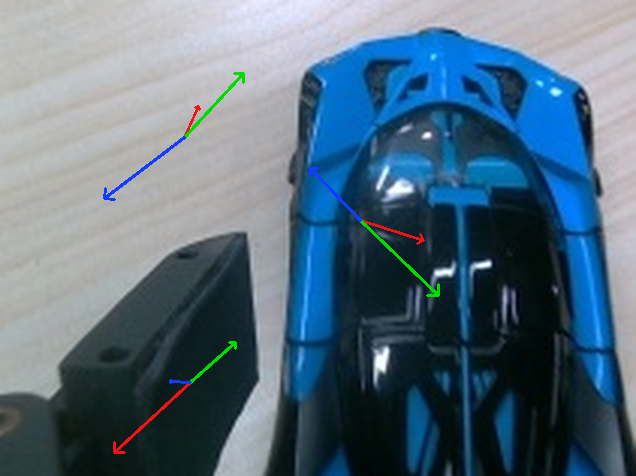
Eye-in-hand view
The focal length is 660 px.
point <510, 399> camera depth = 107 millimetres
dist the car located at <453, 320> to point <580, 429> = 28 millimetres
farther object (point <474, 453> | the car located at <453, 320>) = the car located at <453, 320>
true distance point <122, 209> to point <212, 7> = 68 millimetres
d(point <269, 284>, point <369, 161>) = 39 millimetres
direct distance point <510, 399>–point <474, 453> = 18 millimetres
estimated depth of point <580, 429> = 106 millimetres
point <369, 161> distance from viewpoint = 134 millimetres
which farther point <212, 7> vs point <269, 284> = point <212, 7>
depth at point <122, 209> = 164 millimetres
